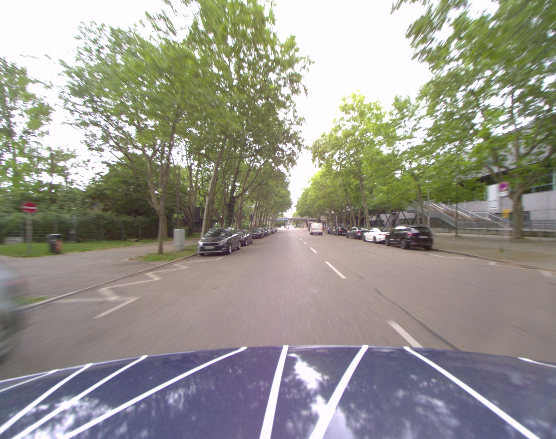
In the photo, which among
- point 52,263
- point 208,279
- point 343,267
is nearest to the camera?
point 208,279

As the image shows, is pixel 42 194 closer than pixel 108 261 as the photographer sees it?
No

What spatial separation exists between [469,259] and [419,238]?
367 centimetres

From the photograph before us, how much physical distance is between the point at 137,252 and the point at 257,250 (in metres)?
7.59

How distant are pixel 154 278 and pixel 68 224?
1450cm

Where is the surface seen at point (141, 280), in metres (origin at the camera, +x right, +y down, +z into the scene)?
(-4.52, 2.05, 7.98)

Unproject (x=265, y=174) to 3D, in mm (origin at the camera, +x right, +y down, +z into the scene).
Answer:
(-1474, -5885, 31394)

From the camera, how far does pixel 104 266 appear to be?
1069 cm

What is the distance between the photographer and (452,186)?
28064mm

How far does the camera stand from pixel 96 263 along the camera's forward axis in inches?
448

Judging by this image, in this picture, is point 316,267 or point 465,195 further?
point 465,195

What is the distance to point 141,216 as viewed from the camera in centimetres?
3013

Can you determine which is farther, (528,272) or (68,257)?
(68,257)

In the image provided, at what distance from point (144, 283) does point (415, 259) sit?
10.9m

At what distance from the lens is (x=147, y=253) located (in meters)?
15.0

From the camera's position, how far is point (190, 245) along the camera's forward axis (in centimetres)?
2108

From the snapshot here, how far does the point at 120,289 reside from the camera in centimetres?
693

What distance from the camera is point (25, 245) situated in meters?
14.4

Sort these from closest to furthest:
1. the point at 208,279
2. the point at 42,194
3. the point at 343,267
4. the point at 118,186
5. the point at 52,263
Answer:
the point at 208,279
the point at 343,267
the point at 52,263
the point at 42,194
the point at 118,186

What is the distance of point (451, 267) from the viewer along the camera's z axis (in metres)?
8.66

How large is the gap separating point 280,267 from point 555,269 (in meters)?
10.2

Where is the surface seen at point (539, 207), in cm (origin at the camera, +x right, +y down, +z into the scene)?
(3853, -180, 3322)

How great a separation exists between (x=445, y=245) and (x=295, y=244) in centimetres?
1082
